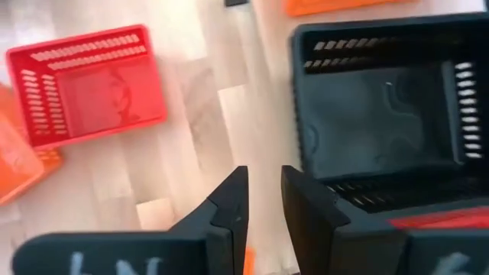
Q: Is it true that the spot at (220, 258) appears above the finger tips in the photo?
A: No
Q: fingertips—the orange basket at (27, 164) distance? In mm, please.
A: 361 millimetres
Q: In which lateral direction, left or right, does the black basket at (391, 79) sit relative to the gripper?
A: Right
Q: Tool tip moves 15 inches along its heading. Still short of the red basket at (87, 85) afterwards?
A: No
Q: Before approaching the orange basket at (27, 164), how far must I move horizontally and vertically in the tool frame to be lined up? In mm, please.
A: Left by 293 millimetres, down by 89 millimetres
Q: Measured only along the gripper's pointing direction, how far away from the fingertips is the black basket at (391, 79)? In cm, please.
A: 27 centimetres
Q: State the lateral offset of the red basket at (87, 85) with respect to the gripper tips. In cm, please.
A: Left by 22 centimetres
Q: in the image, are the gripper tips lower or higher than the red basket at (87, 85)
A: Lower
